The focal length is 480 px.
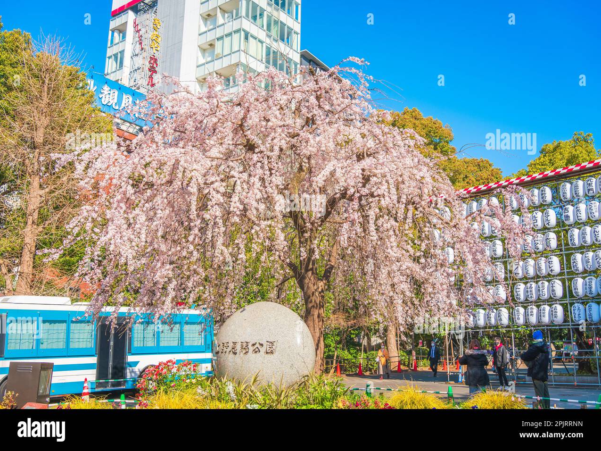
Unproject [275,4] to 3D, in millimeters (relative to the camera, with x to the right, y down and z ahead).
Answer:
(-2448, -22000, 48061)

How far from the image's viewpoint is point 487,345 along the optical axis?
2927 cm

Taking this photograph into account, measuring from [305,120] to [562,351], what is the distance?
14872 mm

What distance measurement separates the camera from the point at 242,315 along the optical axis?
998 cm

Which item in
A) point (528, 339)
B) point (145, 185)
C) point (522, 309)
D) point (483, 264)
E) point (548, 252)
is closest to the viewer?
point (145, 185)

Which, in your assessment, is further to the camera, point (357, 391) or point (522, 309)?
point (522, 309)

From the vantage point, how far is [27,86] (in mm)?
20353

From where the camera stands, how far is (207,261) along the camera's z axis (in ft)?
38.6

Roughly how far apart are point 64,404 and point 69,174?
13.5m

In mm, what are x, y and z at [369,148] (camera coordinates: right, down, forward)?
(1667, -1855, 11587)

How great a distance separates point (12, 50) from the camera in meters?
22.2

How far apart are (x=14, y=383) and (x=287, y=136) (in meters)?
7.69

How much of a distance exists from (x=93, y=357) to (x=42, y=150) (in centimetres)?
905

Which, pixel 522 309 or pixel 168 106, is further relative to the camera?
pixel 522 309

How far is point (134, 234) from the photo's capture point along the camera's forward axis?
10.2m

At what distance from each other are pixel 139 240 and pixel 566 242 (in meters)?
21.5

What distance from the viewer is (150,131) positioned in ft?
38.9

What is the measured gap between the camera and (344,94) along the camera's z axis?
12477mm

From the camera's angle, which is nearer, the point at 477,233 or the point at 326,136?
the point at 326,136

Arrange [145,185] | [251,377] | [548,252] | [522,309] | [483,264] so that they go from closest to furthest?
1. [251,377]
2. [145,185]
3. [483,264]
4. [522,309]
5. [548,252]

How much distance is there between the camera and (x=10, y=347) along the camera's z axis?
1422 cm

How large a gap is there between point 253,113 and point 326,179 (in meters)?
2.30

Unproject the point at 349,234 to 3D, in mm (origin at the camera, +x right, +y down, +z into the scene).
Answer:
(1097, 208, 10883)
